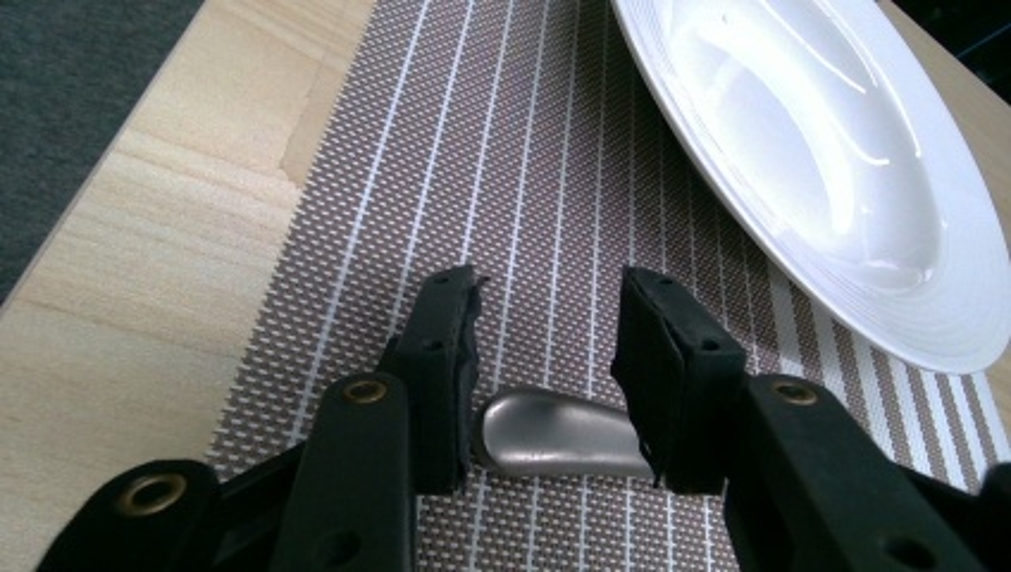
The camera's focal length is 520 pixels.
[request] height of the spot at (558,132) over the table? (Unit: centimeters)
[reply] Roughly 0 cm.
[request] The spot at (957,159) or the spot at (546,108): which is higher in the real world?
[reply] The spot at (957,159).
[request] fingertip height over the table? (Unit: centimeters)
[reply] Roughly 2 cm.
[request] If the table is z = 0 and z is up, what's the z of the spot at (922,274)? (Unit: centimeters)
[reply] Roughly 3 cm.
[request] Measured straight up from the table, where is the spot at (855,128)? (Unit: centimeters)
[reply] Roughly 2 cm.
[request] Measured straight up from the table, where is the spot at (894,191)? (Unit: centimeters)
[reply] Roughly 2 cm.
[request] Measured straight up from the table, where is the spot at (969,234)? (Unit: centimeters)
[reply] Roughly 4 cm.
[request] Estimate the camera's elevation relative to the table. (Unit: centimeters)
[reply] Roughly 11 cm.
